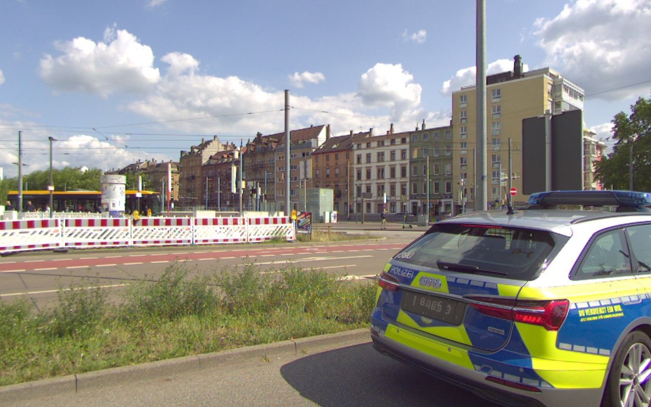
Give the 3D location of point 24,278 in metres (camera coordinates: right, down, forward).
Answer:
(-6.07, 1.45, 8.90)

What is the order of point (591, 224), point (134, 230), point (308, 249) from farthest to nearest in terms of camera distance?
point (134, 230)
point (308, 249)
point (591, 224)

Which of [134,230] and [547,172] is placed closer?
[547,172]

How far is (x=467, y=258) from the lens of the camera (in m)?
3.65

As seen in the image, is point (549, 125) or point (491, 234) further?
point (549, 125)

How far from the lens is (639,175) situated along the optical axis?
7733cm

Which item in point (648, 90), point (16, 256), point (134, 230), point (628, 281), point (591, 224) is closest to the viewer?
point (628, 281)

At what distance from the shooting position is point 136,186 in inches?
1344

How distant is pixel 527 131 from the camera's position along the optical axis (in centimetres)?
1013

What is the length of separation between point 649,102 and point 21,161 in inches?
3207

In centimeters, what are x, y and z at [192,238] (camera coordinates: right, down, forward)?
(-494, 125, 1674)

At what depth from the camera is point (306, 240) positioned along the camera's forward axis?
18.7 m

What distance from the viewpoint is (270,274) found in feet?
22.5

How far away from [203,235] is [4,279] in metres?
8.30

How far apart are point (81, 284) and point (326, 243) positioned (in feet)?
32.6

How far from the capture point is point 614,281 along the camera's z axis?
3.32 m

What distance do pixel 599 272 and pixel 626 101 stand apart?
9069cm

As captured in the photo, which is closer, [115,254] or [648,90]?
[115,254]

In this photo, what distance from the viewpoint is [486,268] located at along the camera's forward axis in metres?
3.57

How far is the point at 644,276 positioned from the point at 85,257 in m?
12.7

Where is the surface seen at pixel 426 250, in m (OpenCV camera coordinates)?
(0.82, 0.37, 3.86)

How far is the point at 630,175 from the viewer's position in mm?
72569

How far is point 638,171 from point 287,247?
76.7m
